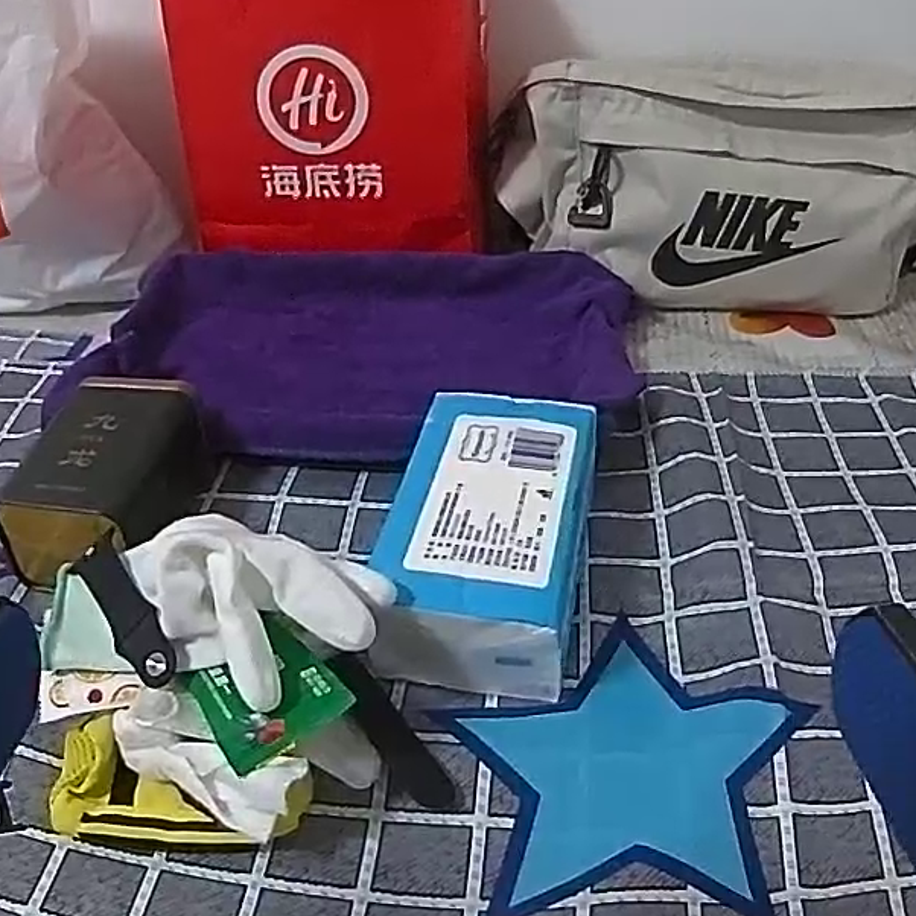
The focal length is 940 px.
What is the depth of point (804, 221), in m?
0.65
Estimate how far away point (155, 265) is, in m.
0.73
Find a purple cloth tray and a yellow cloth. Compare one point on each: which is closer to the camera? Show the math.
Purple cloth tray: at (373, 353), depth ≈ 64.8 cm
Yellow cloth: at (131, 801), depth ≈ 34.1 cm
Compare the depths: 34.1 < 64.8
Closer: yellow cloth
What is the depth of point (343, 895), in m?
0.32
